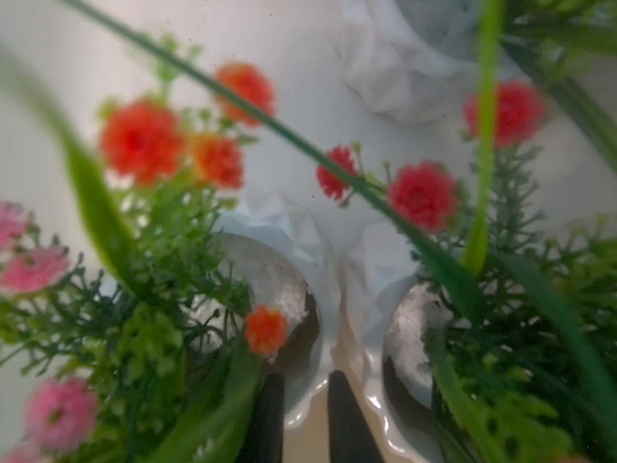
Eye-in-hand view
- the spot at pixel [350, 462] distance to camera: 6.8 cm
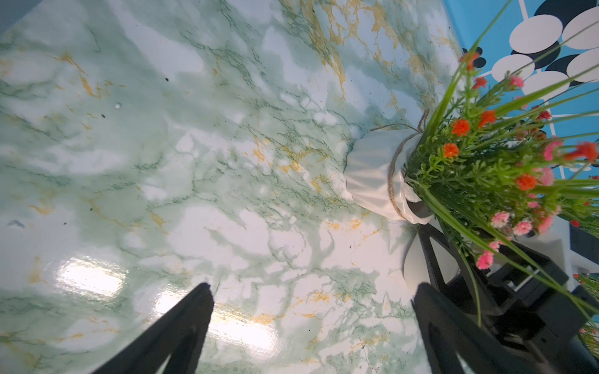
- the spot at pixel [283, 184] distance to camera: 21.8 cm
